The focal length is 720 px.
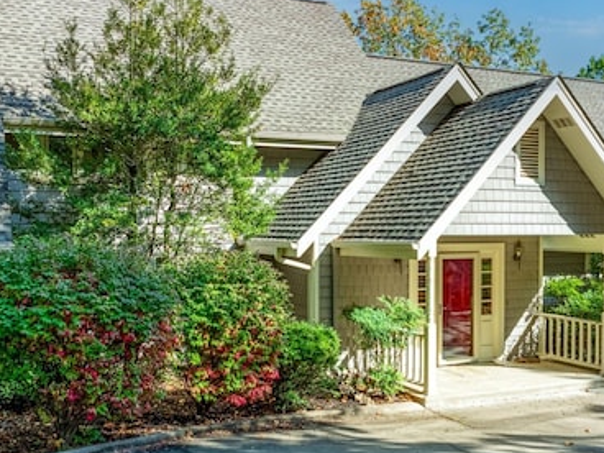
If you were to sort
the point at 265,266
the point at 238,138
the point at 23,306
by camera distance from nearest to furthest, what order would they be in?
the point at 23,306, the point at 265,266, the point at 238,138

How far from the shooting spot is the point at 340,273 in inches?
504

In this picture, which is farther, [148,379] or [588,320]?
[588,320]

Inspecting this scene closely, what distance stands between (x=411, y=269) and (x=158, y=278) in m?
5.46

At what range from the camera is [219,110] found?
11.3 meters

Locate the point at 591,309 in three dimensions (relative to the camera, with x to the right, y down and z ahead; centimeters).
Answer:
(539, 154, 1346)

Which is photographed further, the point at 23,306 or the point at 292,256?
the point at 292,256

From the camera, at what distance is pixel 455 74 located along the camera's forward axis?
1280cm

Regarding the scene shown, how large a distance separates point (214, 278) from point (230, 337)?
2.71 ft

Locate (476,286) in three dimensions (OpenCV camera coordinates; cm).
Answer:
(341, 117, 1413)

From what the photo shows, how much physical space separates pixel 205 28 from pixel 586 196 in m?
6.91

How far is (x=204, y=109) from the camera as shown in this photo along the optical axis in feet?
36.6

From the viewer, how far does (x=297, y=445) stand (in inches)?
348

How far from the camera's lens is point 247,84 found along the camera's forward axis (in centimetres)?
1194

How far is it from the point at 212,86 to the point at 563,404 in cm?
746

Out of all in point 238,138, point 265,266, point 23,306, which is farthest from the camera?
point 238,138

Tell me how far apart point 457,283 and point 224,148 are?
546cm

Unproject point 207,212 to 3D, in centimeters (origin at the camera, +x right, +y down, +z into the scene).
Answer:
(-151, -22, 1163)

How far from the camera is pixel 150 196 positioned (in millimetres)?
11537

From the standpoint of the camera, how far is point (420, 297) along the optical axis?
13.2 m

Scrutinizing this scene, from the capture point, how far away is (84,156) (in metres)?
11.5

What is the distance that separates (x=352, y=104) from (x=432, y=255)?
5.73 m

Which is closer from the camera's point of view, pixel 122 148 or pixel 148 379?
pixel 148 379
